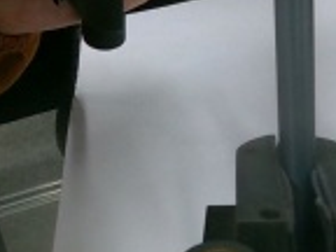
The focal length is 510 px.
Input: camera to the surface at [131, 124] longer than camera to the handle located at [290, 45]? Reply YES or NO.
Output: YES
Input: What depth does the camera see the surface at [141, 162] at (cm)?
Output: The depth is 32.8 cm.
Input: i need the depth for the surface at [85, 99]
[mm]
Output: The camera is 420 mm from the surface at [85, 99].
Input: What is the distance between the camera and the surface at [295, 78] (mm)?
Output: 87 mm or so.
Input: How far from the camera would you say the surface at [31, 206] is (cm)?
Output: That's 147.3 cm.
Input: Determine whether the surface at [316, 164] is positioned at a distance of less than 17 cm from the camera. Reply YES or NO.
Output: YES
